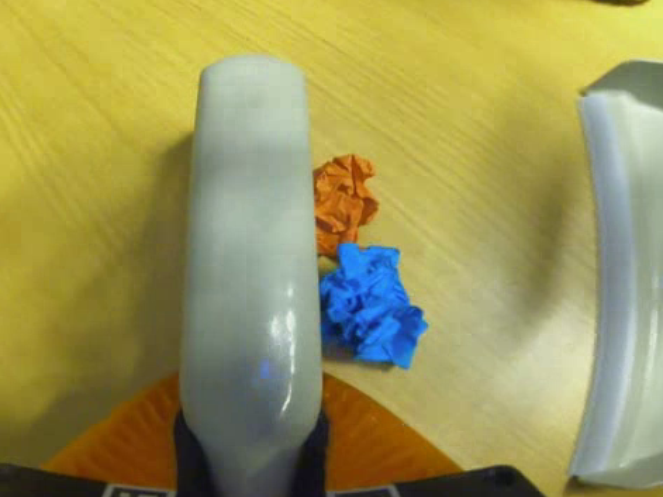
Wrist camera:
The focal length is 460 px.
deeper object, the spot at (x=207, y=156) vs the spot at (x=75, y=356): the spot at (x=75, y=356)
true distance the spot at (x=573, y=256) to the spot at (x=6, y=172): 25.4 cm
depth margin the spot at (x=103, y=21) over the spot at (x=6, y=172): 2.8 cm
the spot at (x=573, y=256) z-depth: 17.4 cm
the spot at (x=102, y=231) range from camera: 16.0 cm
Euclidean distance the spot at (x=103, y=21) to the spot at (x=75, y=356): 19.5 cm
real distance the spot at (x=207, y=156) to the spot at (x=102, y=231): 7.0 cm
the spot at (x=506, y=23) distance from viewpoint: 20.6 cm
